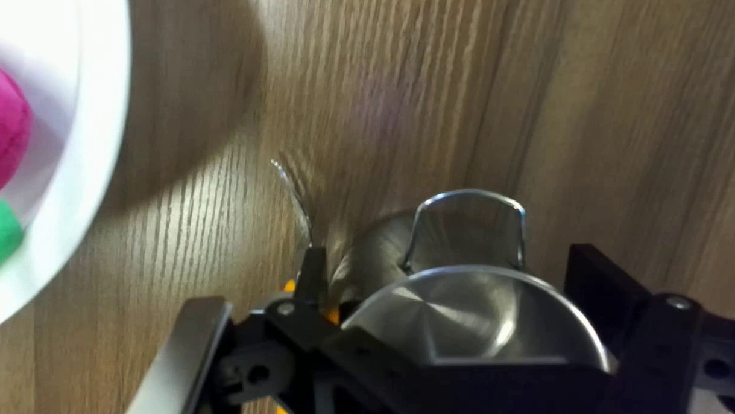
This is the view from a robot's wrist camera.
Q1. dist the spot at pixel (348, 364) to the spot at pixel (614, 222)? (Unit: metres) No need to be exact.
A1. approx. 0.15 m

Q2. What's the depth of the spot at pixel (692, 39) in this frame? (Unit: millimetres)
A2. approx. 174 mm

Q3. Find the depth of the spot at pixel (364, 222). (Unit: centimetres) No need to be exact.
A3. approx. 19 cm

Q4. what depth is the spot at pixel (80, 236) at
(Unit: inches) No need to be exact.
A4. approx. 5 in

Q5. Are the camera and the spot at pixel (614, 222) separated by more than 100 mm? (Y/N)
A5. Y

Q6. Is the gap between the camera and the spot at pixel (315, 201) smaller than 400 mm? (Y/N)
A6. Y

